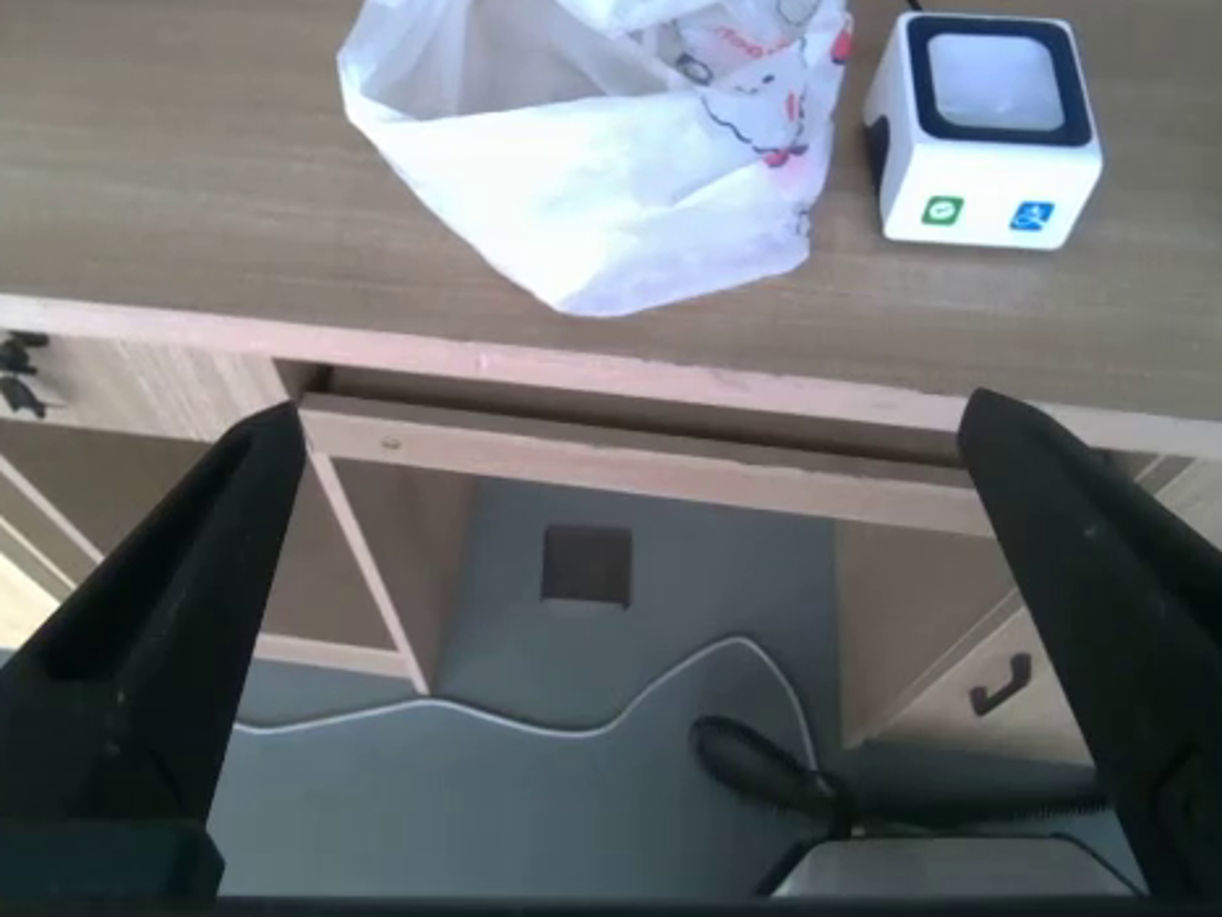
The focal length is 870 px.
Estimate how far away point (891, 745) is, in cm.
101.2
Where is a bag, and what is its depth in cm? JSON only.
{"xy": [591, 111], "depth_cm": 37.0}
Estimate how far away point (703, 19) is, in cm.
53.6
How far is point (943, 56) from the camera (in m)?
0.447
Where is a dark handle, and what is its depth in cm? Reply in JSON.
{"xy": [985, 704], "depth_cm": 77.5}
